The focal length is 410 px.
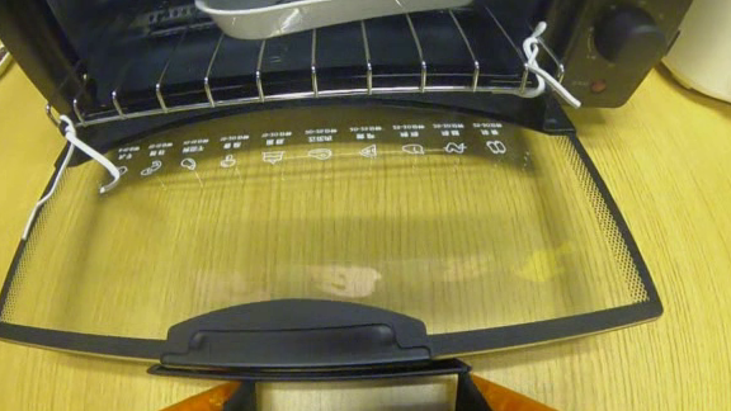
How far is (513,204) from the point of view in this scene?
0.602ft

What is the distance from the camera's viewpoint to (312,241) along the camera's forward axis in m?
0.171

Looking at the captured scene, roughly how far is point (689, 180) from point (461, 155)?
0.158 metres

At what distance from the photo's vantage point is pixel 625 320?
0.378 ft

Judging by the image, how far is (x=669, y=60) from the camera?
25.1 centimetres

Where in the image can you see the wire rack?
[302, 72]

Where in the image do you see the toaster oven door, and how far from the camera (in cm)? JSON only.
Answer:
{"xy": [326, 242], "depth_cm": 17.1}

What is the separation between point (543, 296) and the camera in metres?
0.156

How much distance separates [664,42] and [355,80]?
16.7 centimetres

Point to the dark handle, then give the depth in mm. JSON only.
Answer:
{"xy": [297, 341], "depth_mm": 117}

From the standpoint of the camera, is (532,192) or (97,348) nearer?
(97,348)

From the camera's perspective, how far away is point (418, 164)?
19.8 centimetres

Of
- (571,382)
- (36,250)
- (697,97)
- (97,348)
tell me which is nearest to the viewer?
(97,348)

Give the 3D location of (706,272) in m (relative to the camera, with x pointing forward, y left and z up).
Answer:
(0.160, -0.185, -0.039)

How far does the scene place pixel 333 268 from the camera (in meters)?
0.164

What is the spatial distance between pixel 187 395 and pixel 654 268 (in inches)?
8.82

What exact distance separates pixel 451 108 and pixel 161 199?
152 millimetres

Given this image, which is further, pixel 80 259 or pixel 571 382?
pixel 80 259

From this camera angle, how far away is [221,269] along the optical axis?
6.41 inches

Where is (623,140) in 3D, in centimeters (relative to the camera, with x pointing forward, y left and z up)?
(21.6, -16.2, 4.8)
